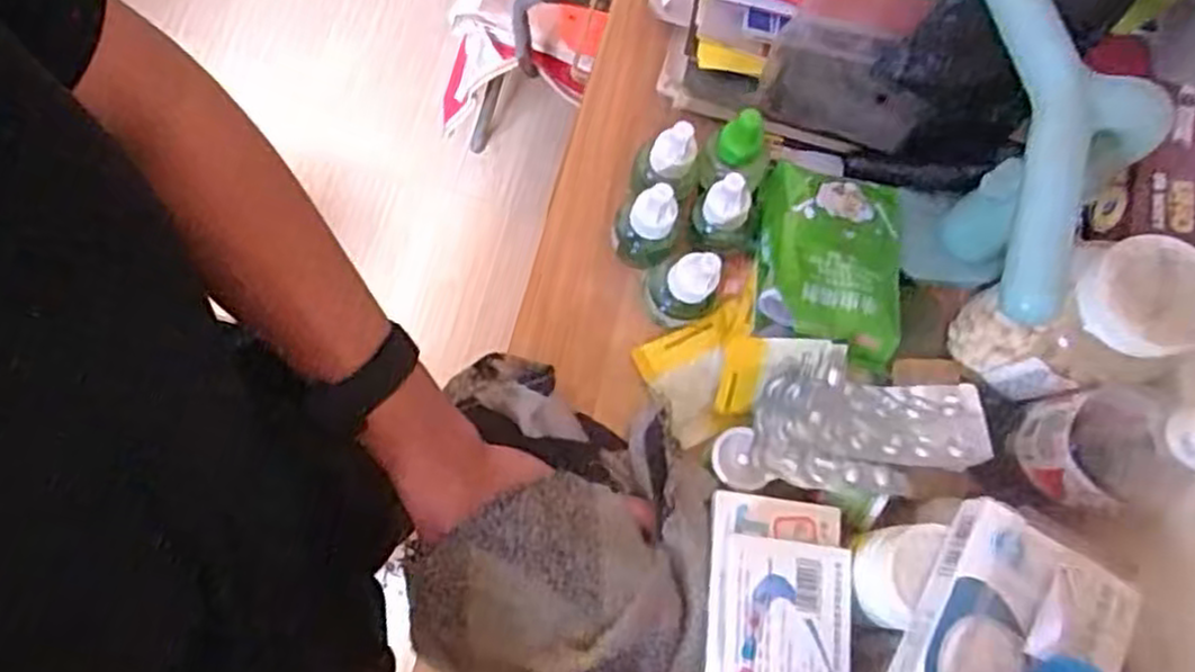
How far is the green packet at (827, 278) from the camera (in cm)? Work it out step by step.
Edge pixels: (867, 184), (869, 370)
True size ~ 11.7 cm
Size in pixels = sqrt((869 - 867)**2 + (370 - 184)**2) = 186 px
Focal length ~ 820 px
Distance = focal length * true size / size in pixels = 820 * 11.7 / 186 = 51.6 cm
